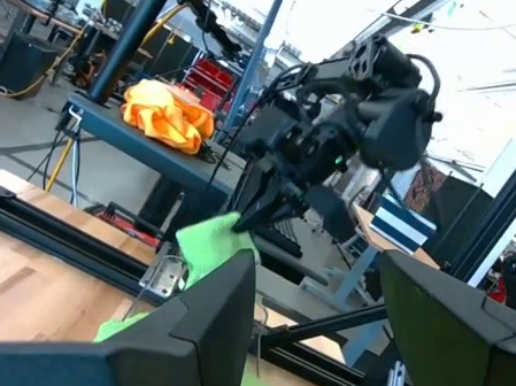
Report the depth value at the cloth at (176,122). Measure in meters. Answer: 0.935 meters
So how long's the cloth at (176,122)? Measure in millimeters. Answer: 219 millimeters
